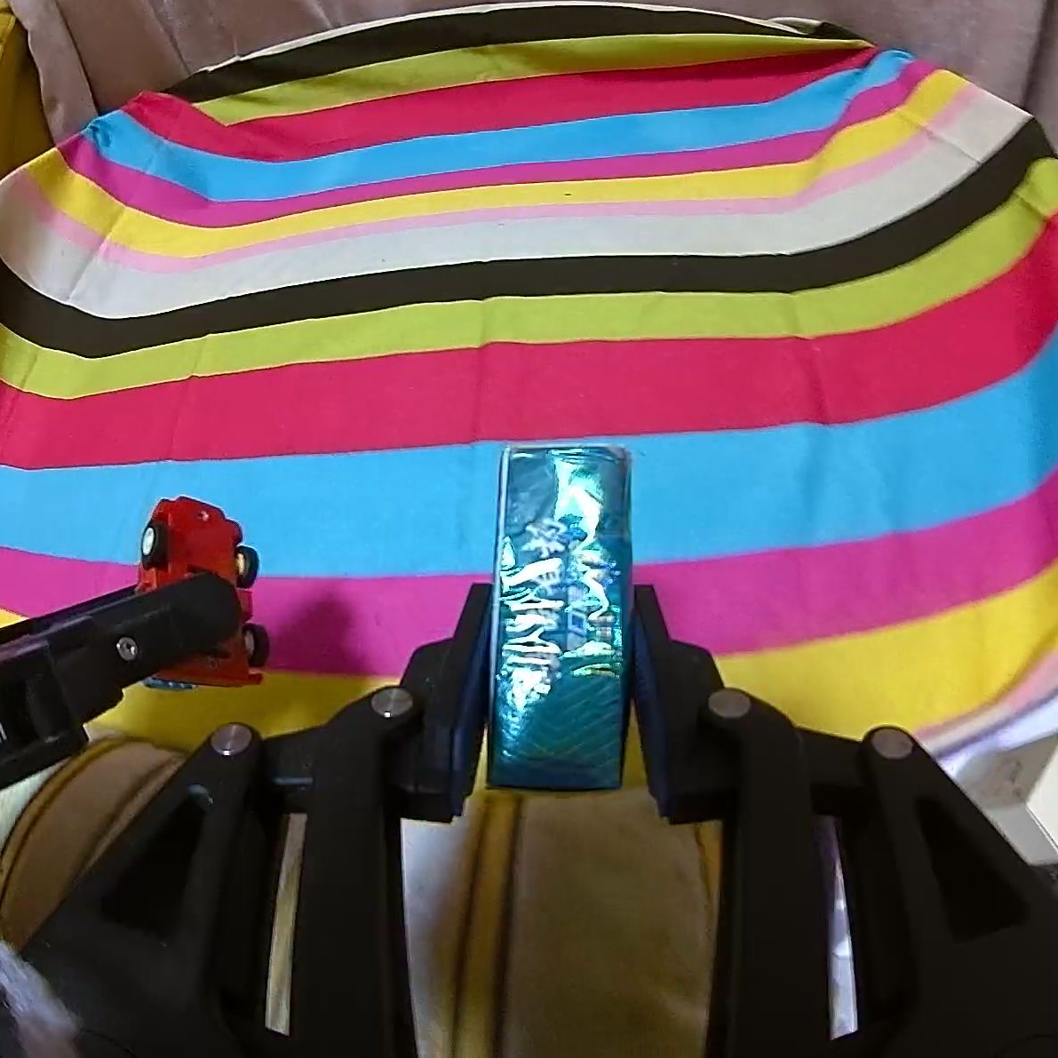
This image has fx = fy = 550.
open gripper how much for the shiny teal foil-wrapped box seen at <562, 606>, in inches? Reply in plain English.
The shiny teal foil-wrapped box seen at <562, 606> has a width of 1.0 inches.
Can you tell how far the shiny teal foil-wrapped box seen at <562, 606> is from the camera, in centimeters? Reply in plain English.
The camera is separated from the shiny teal foil-wrapped box seen at <562, 606> by 9.6 centimeters.
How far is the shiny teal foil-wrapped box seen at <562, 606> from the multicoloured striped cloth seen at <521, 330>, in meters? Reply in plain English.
The Euclidean distance from the shiny teal foil-wrapped box seen at <562, 606> to the multicoloured striped cloth seen at <521, 330> measures 0.224 meters.
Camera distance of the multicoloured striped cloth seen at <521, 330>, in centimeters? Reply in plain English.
The distance between the lens and the multicoloured striped cloth seen at <521, 330> is 29.6 centimeters.
